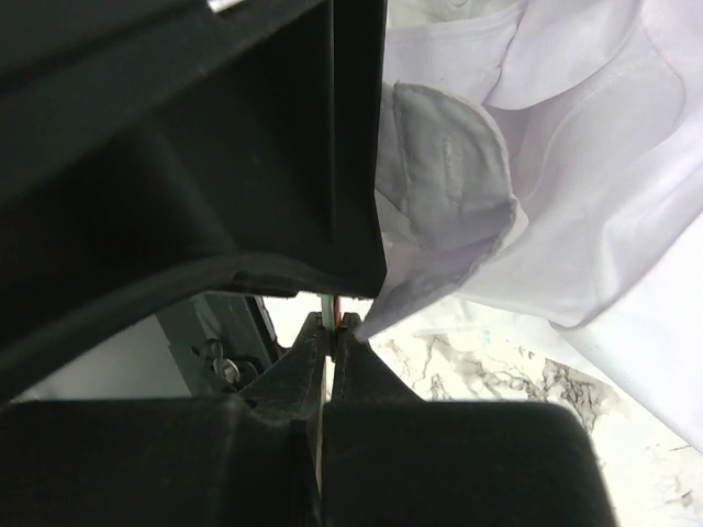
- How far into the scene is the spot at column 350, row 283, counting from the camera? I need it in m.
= 0.102
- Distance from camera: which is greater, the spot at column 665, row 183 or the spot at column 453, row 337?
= spot at column 453, row 337
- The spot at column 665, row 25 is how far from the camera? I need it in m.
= 0.177
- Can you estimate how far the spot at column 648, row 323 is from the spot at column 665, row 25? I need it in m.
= 0.138
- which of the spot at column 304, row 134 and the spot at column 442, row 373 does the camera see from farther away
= spot at column 442, row 373
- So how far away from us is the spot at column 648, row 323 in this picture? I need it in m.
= 0.220
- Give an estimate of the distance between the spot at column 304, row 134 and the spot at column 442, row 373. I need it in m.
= 0.253
